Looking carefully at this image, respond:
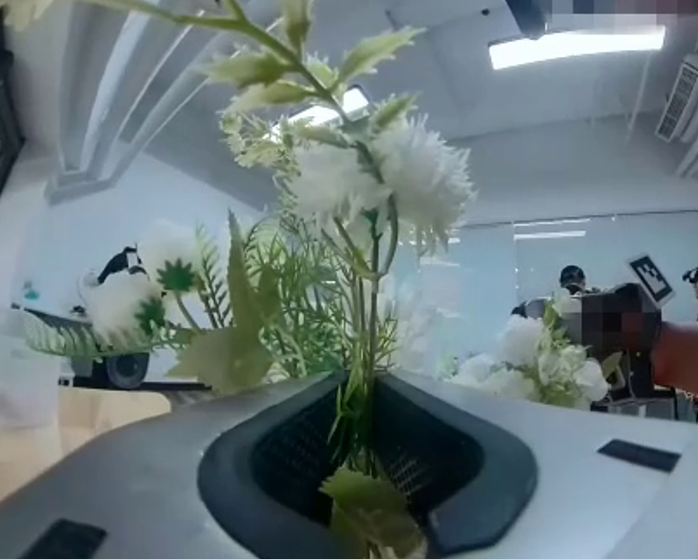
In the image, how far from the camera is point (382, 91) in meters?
2.135

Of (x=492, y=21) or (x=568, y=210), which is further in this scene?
(x=568, y=210)

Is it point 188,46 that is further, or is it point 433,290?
point 433,290

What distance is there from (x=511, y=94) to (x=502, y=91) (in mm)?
104

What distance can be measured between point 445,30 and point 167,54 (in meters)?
1.951

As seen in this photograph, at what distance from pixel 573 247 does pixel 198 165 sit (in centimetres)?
431.6

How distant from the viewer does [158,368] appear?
2.463 metres

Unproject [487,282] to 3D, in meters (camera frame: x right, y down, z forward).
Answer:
(1.479, 0.055, 2.634)

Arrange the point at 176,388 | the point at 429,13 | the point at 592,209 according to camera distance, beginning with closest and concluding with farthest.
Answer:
the point at 429,13
the point at 592,209
the point at 176,388

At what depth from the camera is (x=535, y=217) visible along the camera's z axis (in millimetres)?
2383

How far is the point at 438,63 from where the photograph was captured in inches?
68.17

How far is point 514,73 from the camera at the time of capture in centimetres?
165.7

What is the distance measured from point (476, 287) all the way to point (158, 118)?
3.043 meters

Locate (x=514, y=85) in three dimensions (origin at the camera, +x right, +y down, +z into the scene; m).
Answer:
(1.571, -1.766, 1.790)

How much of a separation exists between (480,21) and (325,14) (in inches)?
46.33

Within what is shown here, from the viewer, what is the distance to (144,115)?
2.052m

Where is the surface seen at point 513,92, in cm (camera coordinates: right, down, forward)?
(159.5, -174.8, 187.2)

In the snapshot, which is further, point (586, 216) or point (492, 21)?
point (586, 216)

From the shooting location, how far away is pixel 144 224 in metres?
2.266

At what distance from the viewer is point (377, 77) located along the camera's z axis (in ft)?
6.462

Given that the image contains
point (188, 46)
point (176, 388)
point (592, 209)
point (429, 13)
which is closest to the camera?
point (429, 13)

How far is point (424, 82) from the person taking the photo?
196.2 cm

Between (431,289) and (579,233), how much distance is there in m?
1.734
